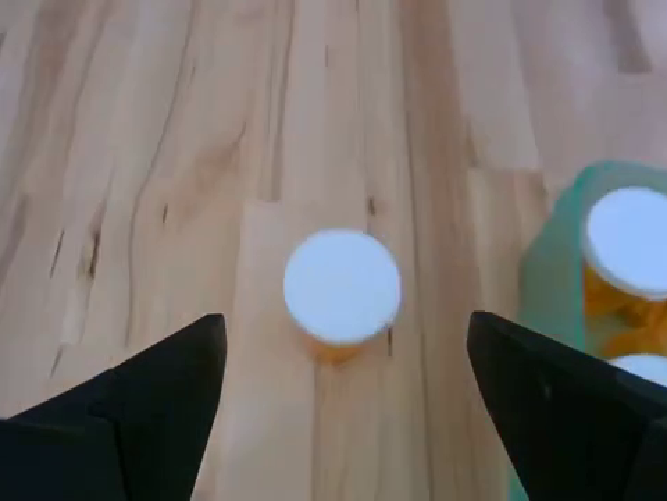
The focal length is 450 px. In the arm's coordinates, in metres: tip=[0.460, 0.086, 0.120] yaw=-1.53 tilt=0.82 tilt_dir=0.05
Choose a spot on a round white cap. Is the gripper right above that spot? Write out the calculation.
Round white cap: pixel (655, 368)
Spot straight below the gripper: (334, 408)
Offset right in the picture ≈ 0.108 m
Offset up in the picture ≈ 0.004 m
Picture right, in the arm's axes = (cos(yaw), sin(yaw)) = (cos(-1.53), sin(-1.53)) = (0.041, -0.999)
Picture up, in the arm's axes = (-sin(yaw), cos(yaw)) = (0.999, 0.041)
Move = offset right × picture right + offset up × picture up = 0.108 × (0.041, -0.999) + 0.004 × (0.999, 0.041) = (0.008, -0.108) m
New position = tip + move = (0.460, 0.086) + (0.008, -0.108) = (0.468, -0.022) m
Distance to move = √(0.008² + (-0.108)²) = 0.108 m
Lined up (within 0.02 m)? 0.108 ≥ 0.02, so no
